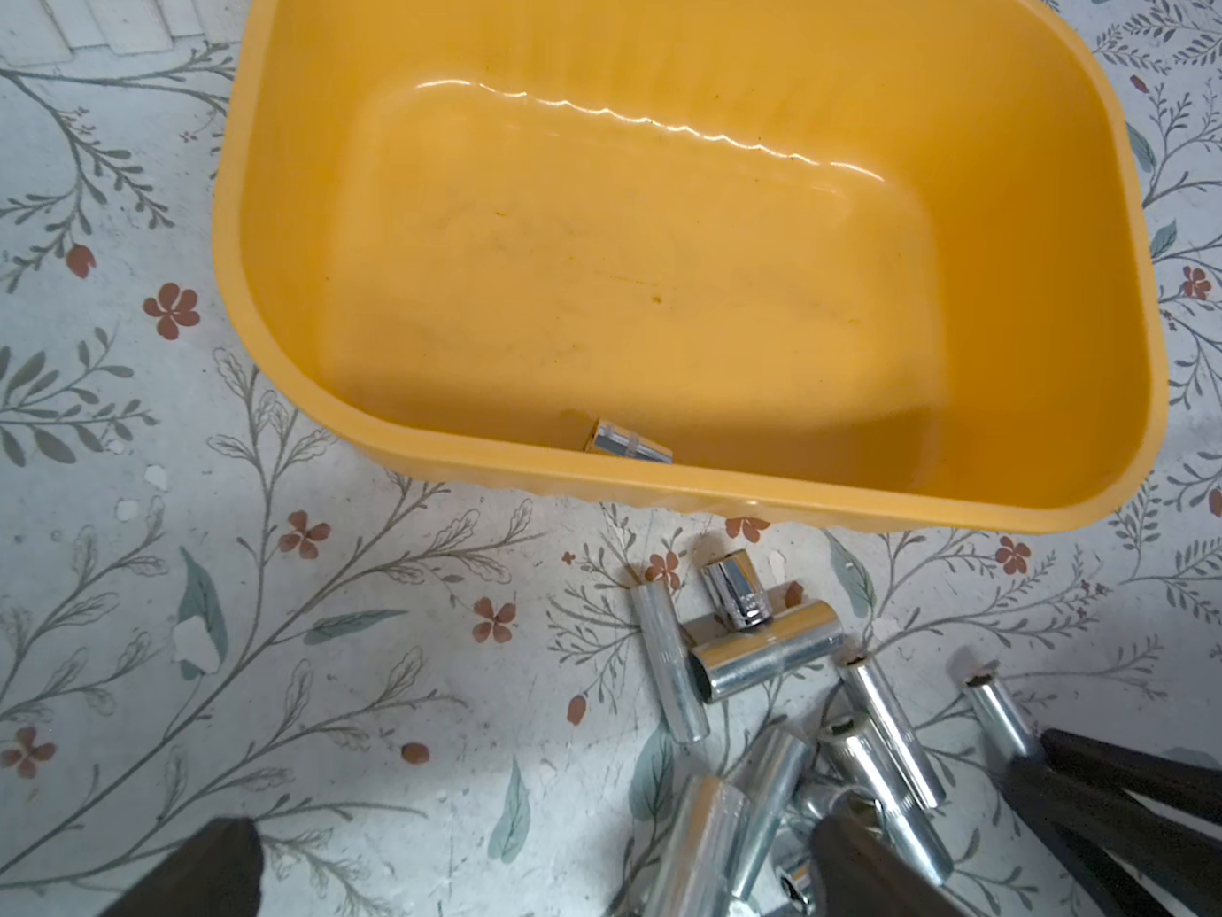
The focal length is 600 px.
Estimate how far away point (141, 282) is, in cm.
18.7
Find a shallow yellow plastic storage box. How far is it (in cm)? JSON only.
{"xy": [761, 222], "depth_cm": 22.0}
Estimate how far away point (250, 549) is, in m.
0.177
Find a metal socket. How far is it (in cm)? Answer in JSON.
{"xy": [655, 610], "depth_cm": 18.4}
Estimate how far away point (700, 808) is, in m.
0.170
